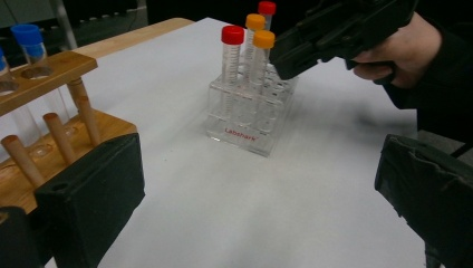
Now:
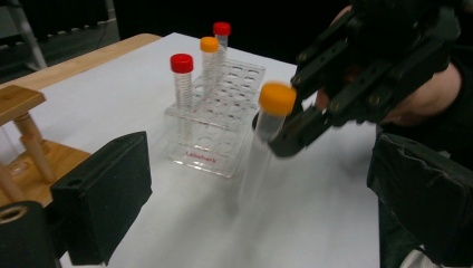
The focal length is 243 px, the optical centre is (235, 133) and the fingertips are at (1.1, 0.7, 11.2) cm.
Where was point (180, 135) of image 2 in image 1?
[220, 110]
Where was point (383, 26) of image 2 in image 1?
out of view
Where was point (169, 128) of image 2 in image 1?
[210, 103]
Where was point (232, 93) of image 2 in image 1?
[275, 73]
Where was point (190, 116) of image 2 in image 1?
[234, 91]
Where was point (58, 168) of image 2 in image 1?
[104, 134]
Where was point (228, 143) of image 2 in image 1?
[269, 121]
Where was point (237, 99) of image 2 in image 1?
[280, 79]
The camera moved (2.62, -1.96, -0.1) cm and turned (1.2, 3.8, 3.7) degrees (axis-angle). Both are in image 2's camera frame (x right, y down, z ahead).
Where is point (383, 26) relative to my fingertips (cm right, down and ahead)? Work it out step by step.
Match in image 1: out of view, so can't triangulate
Depth by eye ≈ 16.4 cm
Right of the camera ≈ 10.1 cm
Down from the camera ≈ -7.4 cm
From the fingertips = (right, down, depth) − fingertips = (10.1, -7.4, 16.4) − (1.1, 0.7, 11.2) = (9.0, -8.1, 5.2) cm
Between the fingers? no
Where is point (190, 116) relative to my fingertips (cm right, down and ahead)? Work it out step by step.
Match in image 1: (234, 91)
Lens distortion: small
Corrected for the turn = (234, 91) rotated by (-1.2, -3.8, -3.7) degrees = (215, 97)
Shift in x = 215 − 190 = 25 px
Pixels from centre = 215 − 235 = -20 px
Depth = (focal length × move right − pixels from centre × move ahead) ÷ shift = (243 × 2.62 − (-20) × (-0.1)) ÷ 25 = (636.66 − 2) ÷ 25 = 634.66 ÷ 25 = 25.4 cm
Right of the camera = (x − centre x) × depth ÷ focal length = (190 − 235) × 25.4 ÷ 243 = -4.7 cm
Down from the camera = (y − centre y) × depth ÷ focal length = (116 − 133) × 25.4 ÷ 243 = -1.8 cm
From the fingertips = (right, down, depth) − fingertips = (-4.7, -1.8, 25.4) − (1.1, 0.7, 11.2) = (-5.8, -2.5, 14.2) cm
Between the fingers? no
